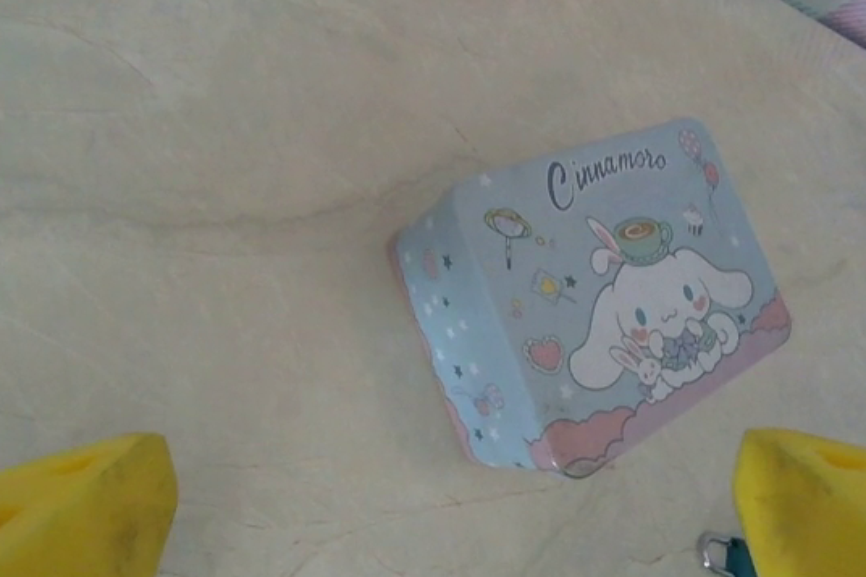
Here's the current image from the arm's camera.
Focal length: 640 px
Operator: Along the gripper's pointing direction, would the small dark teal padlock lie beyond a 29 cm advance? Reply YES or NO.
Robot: NO
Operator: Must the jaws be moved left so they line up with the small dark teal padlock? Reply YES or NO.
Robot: NO
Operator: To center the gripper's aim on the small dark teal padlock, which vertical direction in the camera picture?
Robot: down
